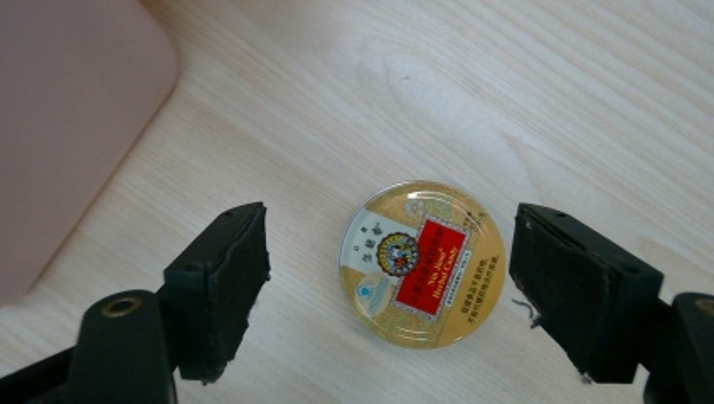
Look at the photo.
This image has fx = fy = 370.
round gold tin (x, y) ... 423,261
